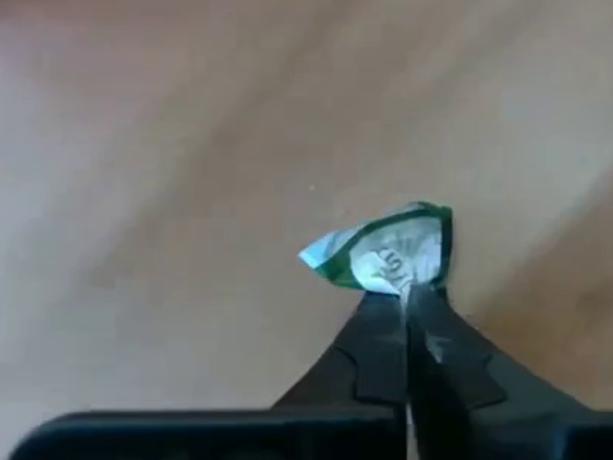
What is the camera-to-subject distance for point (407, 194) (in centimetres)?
10.8

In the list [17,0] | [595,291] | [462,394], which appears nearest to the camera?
[462,394]

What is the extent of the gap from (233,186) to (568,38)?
0.083 meters

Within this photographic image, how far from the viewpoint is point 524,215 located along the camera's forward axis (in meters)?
0.104

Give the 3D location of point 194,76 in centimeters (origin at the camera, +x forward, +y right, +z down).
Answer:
(11.7, -2.5, -3.6)

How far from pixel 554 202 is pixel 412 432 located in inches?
2.33

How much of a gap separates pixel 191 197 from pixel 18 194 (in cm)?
4.1

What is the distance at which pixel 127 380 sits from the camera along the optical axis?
0.116m

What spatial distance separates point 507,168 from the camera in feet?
0.345

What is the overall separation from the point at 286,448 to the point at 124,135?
0.099 m

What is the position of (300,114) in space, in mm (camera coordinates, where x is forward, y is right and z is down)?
(113, -1, -26)

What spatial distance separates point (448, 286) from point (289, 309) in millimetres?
36

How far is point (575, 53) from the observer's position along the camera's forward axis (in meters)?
0.104

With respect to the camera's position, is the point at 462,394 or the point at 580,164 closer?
the point at 462,394

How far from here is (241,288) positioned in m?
0.113

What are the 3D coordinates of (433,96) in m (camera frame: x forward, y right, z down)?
(0.108, 0.029, -0.030)

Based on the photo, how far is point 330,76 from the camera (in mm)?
112

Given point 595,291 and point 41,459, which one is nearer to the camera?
point 41,459

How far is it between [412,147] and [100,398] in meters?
0.091

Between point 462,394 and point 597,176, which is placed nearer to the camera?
point 462,394

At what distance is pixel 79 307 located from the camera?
11.8cm

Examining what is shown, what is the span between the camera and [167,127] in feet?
0.384

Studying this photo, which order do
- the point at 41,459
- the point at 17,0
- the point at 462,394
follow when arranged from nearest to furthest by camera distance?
the point at 41,459, the point at 462,394, the point at 17,0
